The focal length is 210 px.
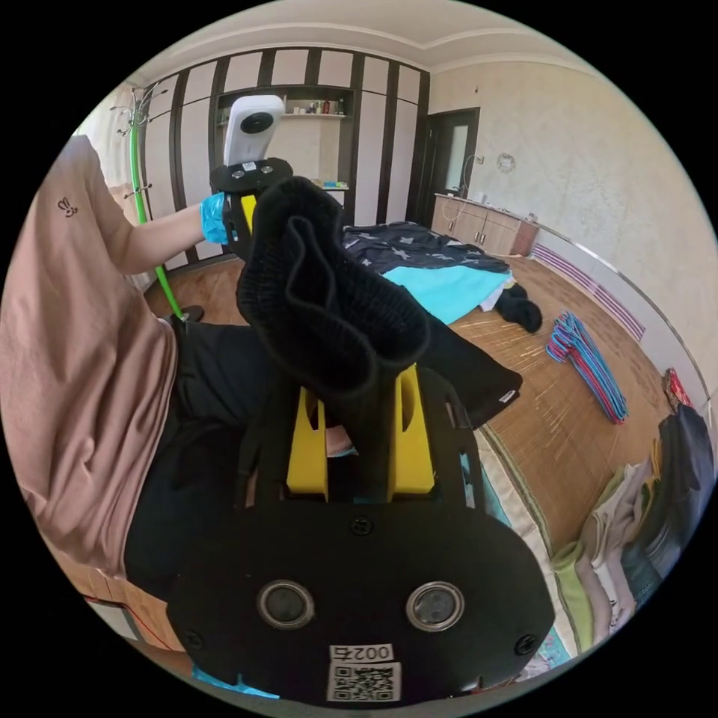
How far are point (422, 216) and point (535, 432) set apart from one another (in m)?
3.995

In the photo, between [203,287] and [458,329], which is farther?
[203,287]

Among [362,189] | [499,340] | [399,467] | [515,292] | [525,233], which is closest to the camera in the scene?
[399,467]

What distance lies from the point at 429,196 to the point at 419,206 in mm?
268

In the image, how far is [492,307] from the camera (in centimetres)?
67.5

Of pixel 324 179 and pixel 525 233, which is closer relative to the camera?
pixel 525 233

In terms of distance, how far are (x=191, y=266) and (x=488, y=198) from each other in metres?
4.540

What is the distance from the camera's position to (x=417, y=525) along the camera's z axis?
0.144 feet

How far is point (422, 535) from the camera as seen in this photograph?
0.137 ft

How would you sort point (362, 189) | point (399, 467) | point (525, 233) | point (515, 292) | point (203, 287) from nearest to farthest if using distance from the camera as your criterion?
point (399, 467)
point (515, 292)
point (525, 233)
point (203, 287)
point (362, 189)

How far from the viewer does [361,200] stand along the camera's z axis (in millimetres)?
2845

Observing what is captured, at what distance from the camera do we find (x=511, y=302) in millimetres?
644

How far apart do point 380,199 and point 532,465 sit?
3.973 metres

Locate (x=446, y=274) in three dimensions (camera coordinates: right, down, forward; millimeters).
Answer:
(281, -300, 639)

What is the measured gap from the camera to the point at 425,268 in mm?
644

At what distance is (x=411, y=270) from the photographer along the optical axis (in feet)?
2.041

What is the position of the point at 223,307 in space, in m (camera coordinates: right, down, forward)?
(-1.382, -0.559, 1.759)

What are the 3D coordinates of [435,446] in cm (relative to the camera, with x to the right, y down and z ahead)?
(2.7, 3.0, 7.0)

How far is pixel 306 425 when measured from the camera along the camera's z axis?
7.7 centimetres

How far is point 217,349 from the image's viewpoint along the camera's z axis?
13.08 inches

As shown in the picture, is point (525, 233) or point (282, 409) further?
point (525, 233)

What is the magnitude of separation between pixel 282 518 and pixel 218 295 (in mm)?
2593

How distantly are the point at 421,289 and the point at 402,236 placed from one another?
531 millimetres
